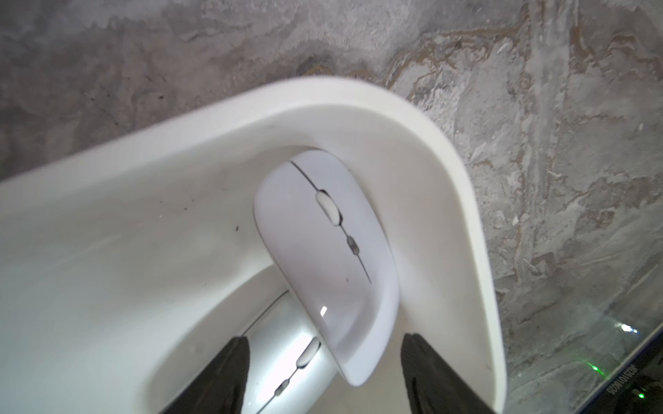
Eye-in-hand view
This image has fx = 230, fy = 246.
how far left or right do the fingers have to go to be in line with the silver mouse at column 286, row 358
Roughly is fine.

left 2 cm

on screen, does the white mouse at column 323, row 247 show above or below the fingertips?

above

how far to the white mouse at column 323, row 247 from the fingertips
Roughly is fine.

4 cm

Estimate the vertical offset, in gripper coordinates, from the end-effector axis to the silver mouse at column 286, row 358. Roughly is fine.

down 4 cm

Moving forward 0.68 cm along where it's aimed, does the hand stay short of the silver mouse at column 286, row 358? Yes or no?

yes

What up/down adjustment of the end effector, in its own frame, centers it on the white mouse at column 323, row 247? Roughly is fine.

up 3 cm

